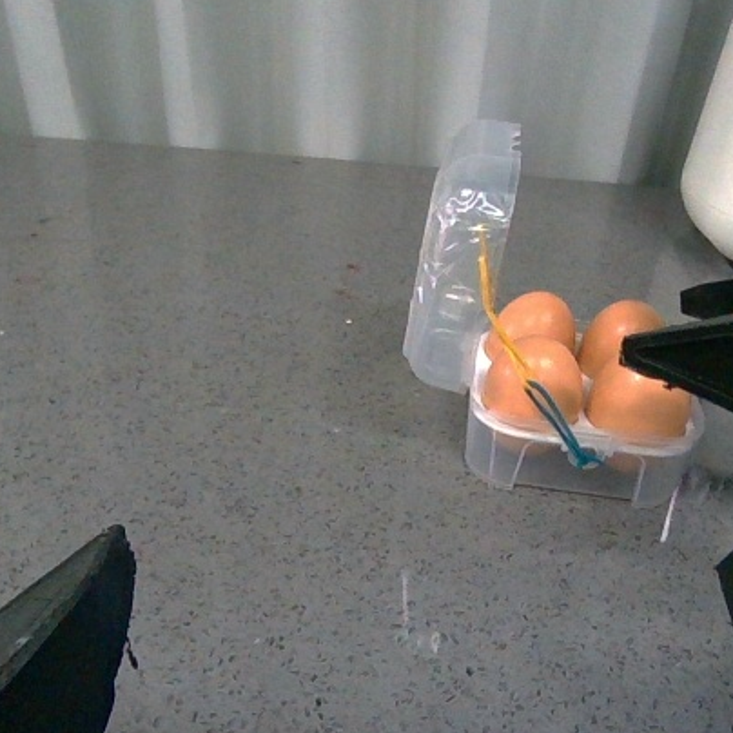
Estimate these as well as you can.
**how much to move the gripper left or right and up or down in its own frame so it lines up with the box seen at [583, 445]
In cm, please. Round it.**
8 right, 9 down

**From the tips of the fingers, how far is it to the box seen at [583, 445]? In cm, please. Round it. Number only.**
21

